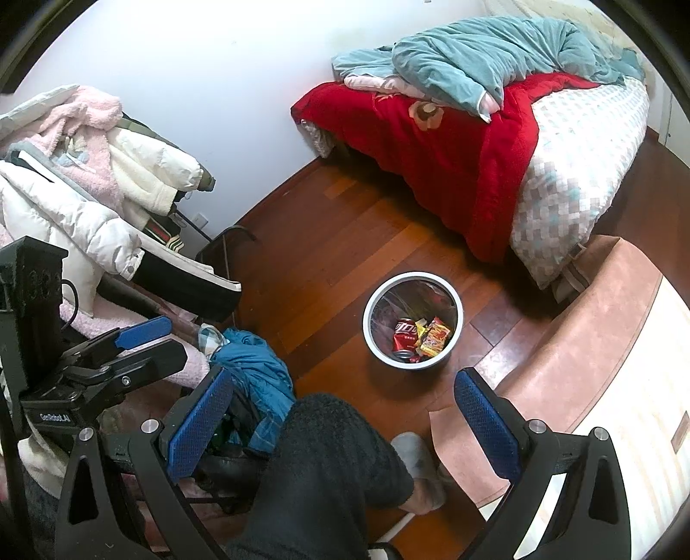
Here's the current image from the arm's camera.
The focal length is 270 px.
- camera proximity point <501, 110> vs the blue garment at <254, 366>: Point <501, 110>.
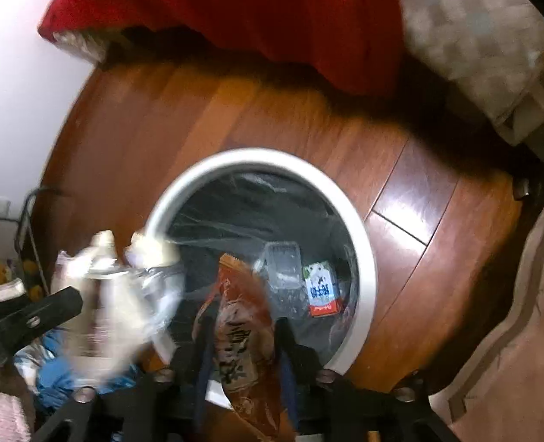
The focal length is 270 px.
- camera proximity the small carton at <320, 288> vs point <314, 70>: The small carton at <320, 288>.
